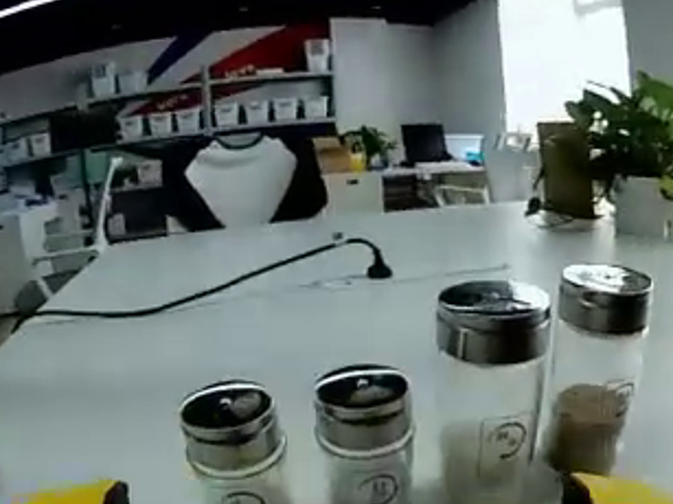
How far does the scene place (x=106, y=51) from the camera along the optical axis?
4.662 metres

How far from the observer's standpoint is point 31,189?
4587 mm

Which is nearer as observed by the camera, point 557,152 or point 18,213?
point 557,152

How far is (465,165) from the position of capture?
10.635 feet

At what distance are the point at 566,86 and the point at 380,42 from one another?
261.4 cm

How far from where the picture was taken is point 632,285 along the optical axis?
0.669 feet

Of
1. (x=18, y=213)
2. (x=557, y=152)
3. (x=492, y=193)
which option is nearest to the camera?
(x=557, y=152)

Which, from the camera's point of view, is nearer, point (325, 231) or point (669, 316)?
point (669, 316)

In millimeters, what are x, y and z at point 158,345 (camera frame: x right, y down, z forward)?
(-197, 101, 476)

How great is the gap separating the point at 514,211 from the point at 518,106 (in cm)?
319.4

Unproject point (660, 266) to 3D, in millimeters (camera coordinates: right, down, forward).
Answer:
(545, 15, 638)

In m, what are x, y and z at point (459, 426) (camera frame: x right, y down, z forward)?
(0.058, 0.082, 0.203)

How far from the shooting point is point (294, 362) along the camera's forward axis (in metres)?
0.419

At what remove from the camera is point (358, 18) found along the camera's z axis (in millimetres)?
5042

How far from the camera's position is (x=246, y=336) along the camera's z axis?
0.490 m

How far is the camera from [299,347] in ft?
1.497

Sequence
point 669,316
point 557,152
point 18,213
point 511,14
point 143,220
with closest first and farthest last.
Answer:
1. point 669,316
2. point 557,152
3. point 18,213
4. point 511,14
5. point 143,220

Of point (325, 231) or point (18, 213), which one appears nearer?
point (325, 231)

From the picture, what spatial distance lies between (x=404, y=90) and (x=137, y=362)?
5.349 meters

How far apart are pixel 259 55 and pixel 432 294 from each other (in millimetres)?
5175

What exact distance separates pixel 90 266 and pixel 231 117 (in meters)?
4.355

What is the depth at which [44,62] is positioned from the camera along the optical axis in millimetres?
4465

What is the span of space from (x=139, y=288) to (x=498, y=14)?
442.8 cm
